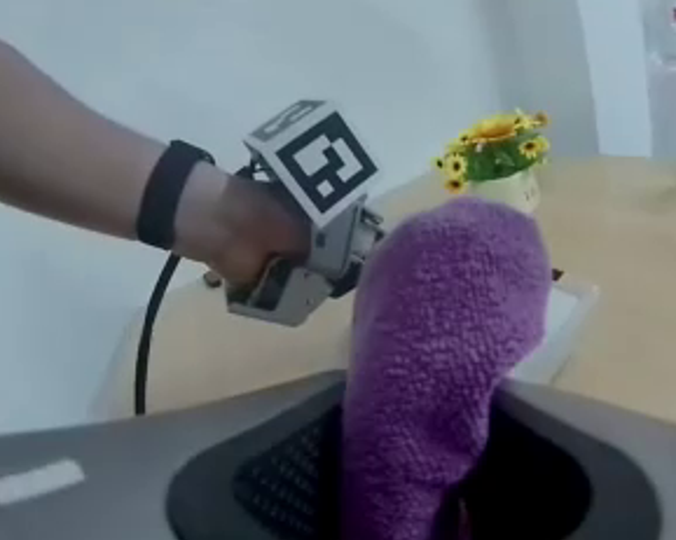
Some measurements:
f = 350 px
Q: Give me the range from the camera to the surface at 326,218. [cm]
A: The camera is 22.2 cm from the surface at 326,218.
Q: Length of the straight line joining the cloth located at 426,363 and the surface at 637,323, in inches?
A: It's about 12.1 in.
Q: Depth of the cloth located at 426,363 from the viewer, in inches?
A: Roughly 3.3 in.
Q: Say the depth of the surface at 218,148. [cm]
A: Roughly 74.2 cm.
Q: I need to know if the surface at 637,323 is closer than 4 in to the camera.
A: No
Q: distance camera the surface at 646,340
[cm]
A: That's 23.8 cm.
